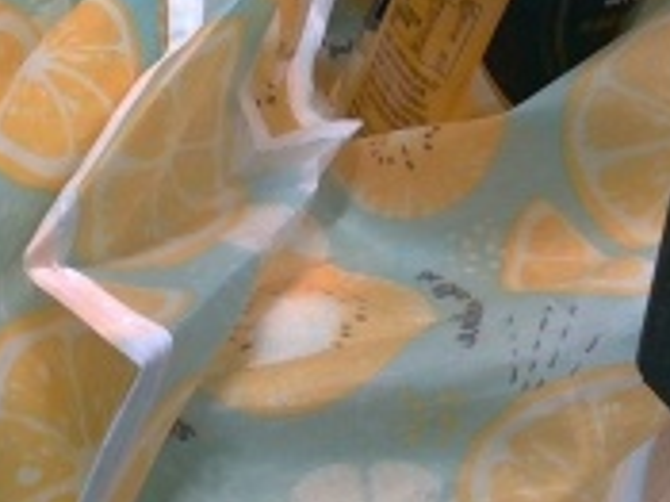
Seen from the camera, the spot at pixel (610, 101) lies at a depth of 157 mm.
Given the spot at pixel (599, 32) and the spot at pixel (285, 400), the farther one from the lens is the spot at pixel (599, 32).
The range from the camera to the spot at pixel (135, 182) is 130 mm.
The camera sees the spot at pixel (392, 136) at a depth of 176 mm.
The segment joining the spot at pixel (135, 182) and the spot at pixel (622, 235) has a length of 89 mm.
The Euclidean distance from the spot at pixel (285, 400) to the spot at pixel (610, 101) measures 80 mm.
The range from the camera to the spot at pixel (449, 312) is 153 mm.
